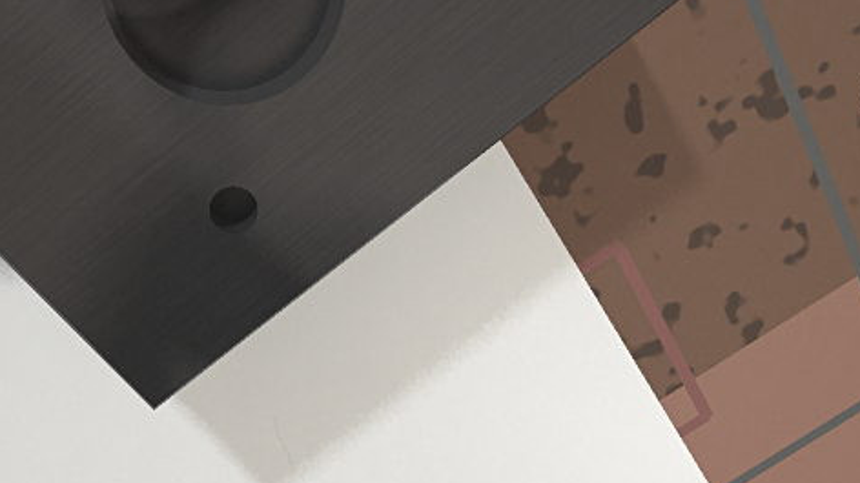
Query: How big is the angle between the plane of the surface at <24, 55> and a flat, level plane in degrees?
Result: about 0°
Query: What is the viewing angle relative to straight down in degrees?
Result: about 21°
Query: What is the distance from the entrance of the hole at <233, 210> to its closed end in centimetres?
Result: about 0.8 cm
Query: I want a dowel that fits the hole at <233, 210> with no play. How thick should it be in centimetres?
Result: about 0.7 cm
